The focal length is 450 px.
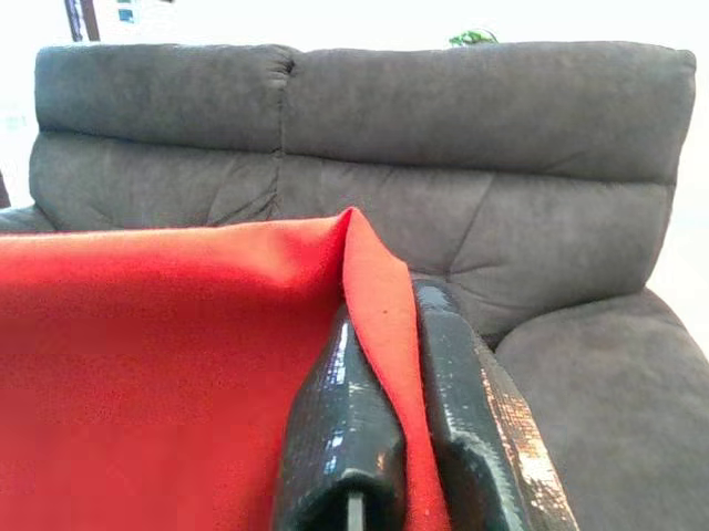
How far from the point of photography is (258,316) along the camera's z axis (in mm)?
87

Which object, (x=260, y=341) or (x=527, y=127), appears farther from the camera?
(x=527, y=127)

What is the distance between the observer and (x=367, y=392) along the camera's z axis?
2.25 inches

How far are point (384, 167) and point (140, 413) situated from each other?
0.774 meters

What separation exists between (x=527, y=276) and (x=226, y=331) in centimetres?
71.7

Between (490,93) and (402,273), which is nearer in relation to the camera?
(402,273)

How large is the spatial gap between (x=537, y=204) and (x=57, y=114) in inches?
41.36

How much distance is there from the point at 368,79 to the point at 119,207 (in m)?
0.605

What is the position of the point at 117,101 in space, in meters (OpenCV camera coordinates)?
(-0.502, -0.334, 0.953)

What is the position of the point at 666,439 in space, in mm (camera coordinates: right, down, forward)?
(310, 180, 445)

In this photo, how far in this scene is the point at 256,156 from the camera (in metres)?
0.928

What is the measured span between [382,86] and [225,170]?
0.369 metres

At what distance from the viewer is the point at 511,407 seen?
0.198 feet

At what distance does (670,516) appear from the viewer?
374mm

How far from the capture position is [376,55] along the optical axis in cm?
80.6

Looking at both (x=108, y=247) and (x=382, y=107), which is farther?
(x=382, y=107)

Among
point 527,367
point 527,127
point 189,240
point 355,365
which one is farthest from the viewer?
point 527,127

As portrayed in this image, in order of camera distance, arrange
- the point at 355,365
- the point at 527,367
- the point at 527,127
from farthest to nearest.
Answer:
the point at 527,127, the point at 527,367, the point at 355,365

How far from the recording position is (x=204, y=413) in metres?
0.095

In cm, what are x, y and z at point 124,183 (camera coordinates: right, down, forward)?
(-49.9, -16.4, 97.6)

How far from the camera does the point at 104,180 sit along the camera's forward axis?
0.988m

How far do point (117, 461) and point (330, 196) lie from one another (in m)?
0.778

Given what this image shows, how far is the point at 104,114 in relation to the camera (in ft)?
3.200
